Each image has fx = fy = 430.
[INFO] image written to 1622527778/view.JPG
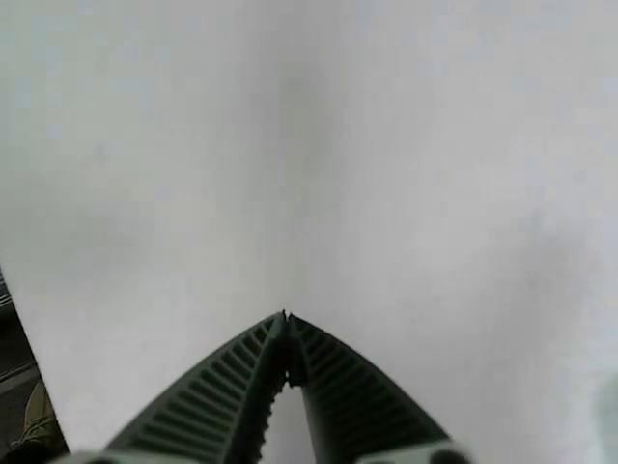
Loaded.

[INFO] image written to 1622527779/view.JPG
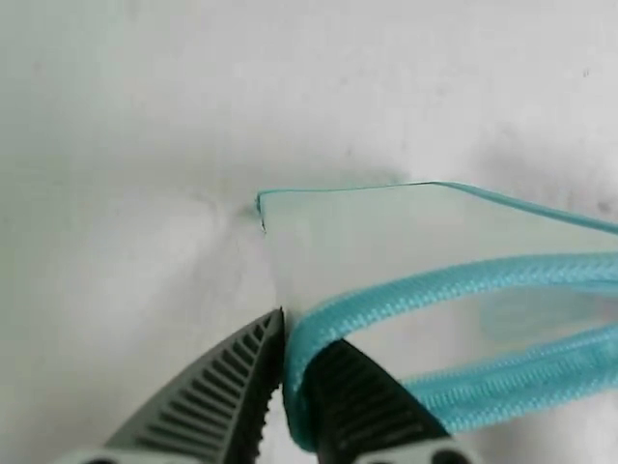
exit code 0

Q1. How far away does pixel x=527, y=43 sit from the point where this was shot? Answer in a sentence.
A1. Pixel x=527, y=43 lies at roughly 32.5 centimetres from the camera.

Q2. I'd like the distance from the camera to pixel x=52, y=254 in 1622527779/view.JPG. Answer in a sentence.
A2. The estimated depth of pixel x=52, y=254 in 1622527779/view.JPG from the camera is 31.1 centimetres.

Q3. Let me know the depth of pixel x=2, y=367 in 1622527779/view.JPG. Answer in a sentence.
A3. From where the picture was taken, pixel x=2, y=367 in 1622527779/view.JPG is about 29.9 centimetres away.

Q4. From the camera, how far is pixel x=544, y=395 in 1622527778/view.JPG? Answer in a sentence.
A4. Relative to the camera, pixel x=544, y=395 in 1622527778/view.JPG sits at a depth of 23.7 centimetres.

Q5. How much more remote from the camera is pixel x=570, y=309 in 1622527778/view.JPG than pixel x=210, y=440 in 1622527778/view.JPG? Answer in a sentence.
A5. Taking pixel x=210, y=440 in 1622527778/view.JPG as the reference, pixel x=570, y=309 in 1622527778/view.JPG is farther away by 15.6 centimetres.

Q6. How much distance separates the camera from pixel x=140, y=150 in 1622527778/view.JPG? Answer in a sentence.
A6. The distance from the camera to pixel x=140, y=150 in 1622527778/view.JPG is 26.8 centimetres.

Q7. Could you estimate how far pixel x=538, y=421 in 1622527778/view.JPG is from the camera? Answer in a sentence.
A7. Measured from the camera, pixel x=538, y=421 in 1622527778/view.JPG is 23.6 centimetres away.

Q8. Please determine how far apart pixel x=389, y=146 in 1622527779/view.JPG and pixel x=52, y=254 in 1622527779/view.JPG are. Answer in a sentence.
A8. Measured in 3D, the distance from pixel x=389, y=146 in 1622527779/view.JPG to pixel x=52, y=254 in 1622527779/view.JPG is 25.2 centimetres.

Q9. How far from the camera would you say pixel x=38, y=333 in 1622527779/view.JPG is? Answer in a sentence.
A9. The distance between the lens and pixel x=38, y=333 in 1622527779/view.JPG is 30.3 centimetres.

